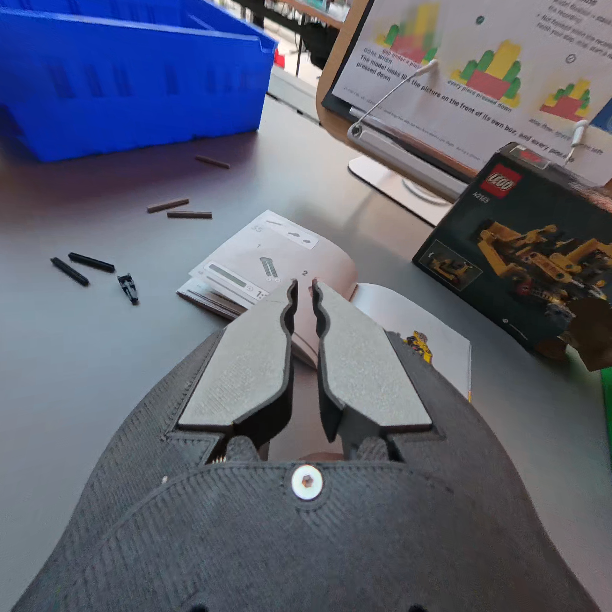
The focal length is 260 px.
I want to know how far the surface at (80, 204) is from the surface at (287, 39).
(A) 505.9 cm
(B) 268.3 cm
(A)
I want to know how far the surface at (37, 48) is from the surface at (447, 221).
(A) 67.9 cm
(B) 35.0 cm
(B)
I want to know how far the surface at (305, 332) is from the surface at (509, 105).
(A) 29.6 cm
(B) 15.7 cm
(A)
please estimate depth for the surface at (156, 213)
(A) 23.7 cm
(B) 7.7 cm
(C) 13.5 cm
(A)
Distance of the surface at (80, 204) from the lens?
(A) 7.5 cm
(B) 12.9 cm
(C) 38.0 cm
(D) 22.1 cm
(D)
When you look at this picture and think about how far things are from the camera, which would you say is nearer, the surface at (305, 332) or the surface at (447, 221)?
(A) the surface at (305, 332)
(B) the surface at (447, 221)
(A)
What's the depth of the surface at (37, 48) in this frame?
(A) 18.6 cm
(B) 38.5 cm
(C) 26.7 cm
(A)
